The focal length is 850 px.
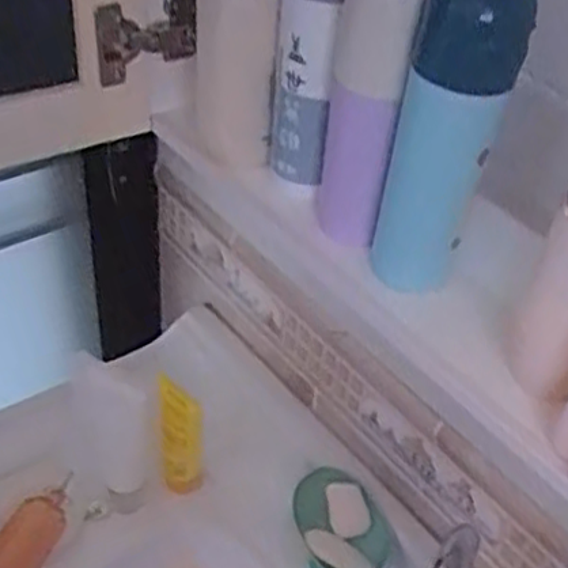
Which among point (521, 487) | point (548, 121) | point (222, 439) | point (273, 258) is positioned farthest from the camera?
point (222, 439)

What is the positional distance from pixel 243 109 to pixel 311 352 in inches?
10.11

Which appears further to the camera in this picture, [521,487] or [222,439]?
[222,439]

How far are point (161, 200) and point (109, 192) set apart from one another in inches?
2.16

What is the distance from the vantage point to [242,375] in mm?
907

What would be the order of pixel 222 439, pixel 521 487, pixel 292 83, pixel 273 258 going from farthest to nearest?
pixel 222 439 → pixel 273 258 → pixel 521 487 → pixel 292 83

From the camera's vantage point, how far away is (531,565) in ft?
2.200

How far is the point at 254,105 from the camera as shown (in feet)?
2.089

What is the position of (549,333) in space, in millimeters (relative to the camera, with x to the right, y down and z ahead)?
(144, 27, 460)

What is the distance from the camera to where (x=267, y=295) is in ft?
2.731

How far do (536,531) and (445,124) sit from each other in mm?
345

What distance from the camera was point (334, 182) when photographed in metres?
0.564

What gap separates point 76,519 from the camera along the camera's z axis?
2.675 ft

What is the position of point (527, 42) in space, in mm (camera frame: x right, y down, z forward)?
(128, -126, 455)

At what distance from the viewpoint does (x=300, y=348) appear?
812 mm

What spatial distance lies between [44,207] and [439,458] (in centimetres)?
46.5

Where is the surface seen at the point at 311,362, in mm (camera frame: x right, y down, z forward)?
(26, 74, 806)

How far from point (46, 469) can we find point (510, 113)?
544 mm

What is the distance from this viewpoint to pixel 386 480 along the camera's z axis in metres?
0.767

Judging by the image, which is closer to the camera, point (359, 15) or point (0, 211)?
point (359, 15)

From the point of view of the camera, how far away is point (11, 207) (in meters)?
0.849

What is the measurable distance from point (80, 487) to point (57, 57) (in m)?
0.391

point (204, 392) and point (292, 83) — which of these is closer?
point (292, 83)
